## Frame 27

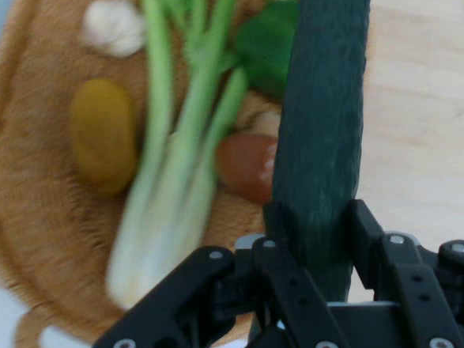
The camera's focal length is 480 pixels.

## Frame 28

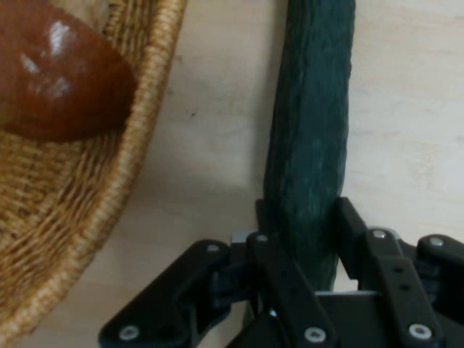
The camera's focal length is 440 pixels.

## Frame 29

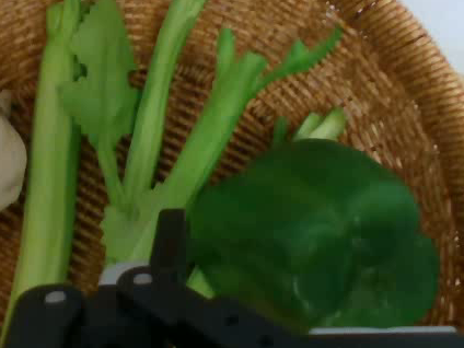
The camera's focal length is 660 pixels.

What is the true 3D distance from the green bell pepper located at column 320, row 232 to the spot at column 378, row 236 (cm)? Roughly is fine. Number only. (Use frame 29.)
2

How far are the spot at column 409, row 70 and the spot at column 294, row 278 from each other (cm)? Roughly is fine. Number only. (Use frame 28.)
17

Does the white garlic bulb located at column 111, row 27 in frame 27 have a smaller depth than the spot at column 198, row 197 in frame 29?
No.

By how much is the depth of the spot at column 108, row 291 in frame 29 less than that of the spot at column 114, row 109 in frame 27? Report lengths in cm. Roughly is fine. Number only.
22

